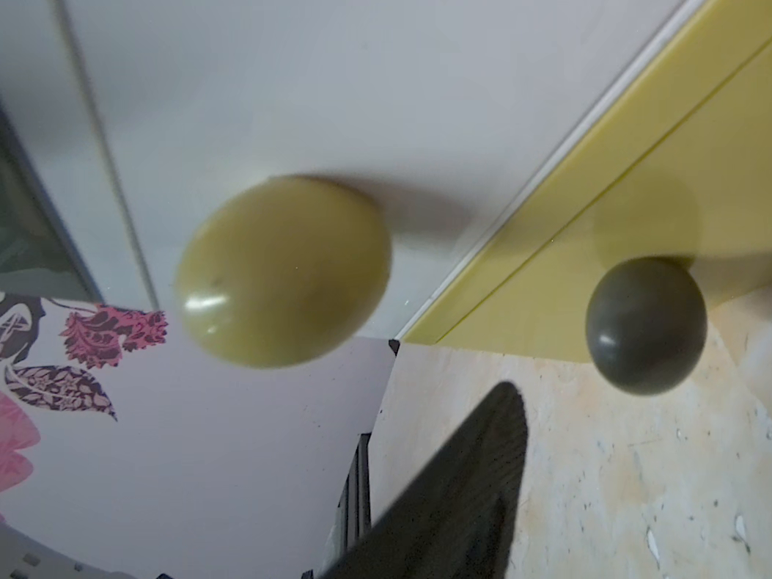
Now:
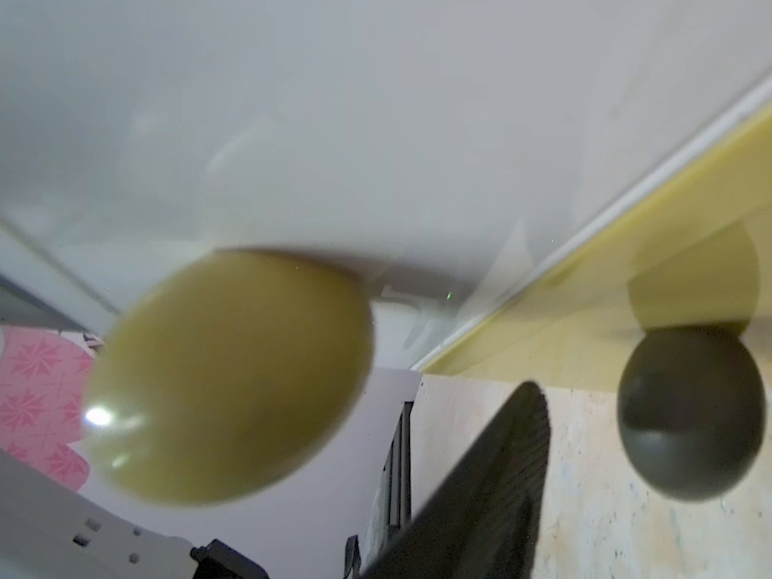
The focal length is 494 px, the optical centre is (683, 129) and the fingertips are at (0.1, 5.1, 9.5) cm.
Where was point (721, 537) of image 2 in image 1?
[677, 462]
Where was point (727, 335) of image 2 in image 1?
[676, 265]
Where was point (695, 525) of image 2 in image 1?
[655, 459]
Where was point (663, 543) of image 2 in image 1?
[627, 482]
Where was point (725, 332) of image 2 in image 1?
[674, 262]
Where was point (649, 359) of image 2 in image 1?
[609, 285]
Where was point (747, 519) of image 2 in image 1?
[698, 440]
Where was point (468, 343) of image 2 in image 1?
[460, 293]
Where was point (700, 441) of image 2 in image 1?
[655, 339]
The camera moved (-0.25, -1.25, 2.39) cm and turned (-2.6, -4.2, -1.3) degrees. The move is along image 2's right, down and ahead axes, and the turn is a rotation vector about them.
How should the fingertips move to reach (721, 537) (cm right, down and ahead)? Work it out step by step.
Same point in image 1: (677, 462)
Lens distortion: small
Corrected for the turn = (677, 462) rotated by (2.6, 4.2, 1.3) degrees = (706, 431)
Parallax in y = 431 − 537 = -106 px
Pixels from centre = 431 − 129 = 302 px
Depth = (focal length × move down − pixels from centre × move ahead) / parallax = (494 × (-1.25) − 302 × 2.39) / (-106) = (-617.5 − 721.78) / (-106) = -1339.28 / (-106) = 12.6 cm
Right of the camera ≈ 1.0 cm
Down from the camera ≈ 9.7 cm
Offset = (right, down, depth) − fingertips = (1.0, 9.7, 12.6) − (0.1, 5.1, 9.5) = (0.9, 4.6, 3.1) cm
Between the fingers? no
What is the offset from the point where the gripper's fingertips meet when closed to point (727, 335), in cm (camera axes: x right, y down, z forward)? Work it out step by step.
Same point in image 1: (676, 265)
Lens distortion: small
Corrected for the turn = (676, 265) rotated by (2.6, 4.2, 1.3) degrees = (709, 242)
Parallax in y = 242 − 335 = -93 px
Pixels from centre = 242 − 129 = 113 px
Depth = (focal length × move down − pixels from centre × move ahead) / parallax = (494 × (-1.25) − 113 × 2.39) / (-93) = (-617.5 − 270.07) / (-93) = -887.57 / (-93) = 9.5 cm
Right of the camera ≈ 0.9 cm
Down from the camera ≈ 3.7 cm
Offset = (right, down, depth) − fingertips = (0.9, 3.7, 9.5) − (0.1, 5.1, 9.5) = (0.8, -1.4, 0.0) cm
Between the fingers? maybe
